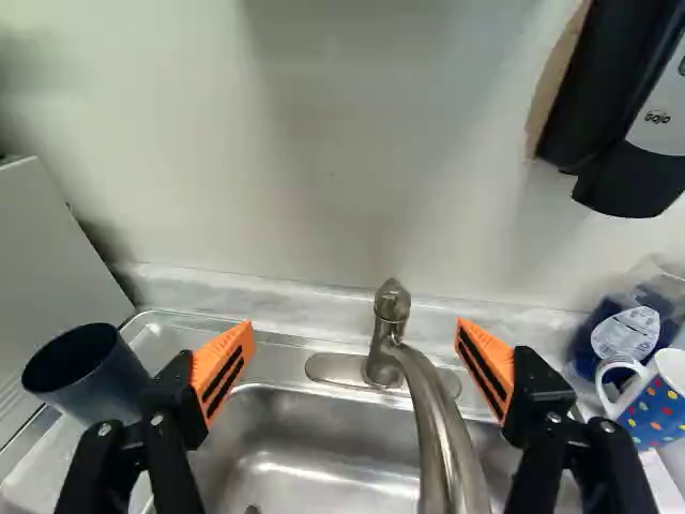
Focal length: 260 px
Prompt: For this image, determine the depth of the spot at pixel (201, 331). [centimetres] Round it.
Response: 49

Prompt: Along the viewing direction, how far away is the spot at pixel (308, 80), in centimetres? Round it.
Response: 29

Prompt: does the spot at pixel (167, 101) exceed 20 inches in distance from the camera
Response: No.

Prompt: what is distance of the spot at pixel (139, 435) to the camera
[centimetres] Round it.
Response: 10

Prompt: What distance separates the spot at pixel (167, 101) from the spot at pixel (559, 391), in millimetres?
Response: 468

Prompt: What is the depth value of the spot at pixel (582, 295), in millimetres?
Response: 408

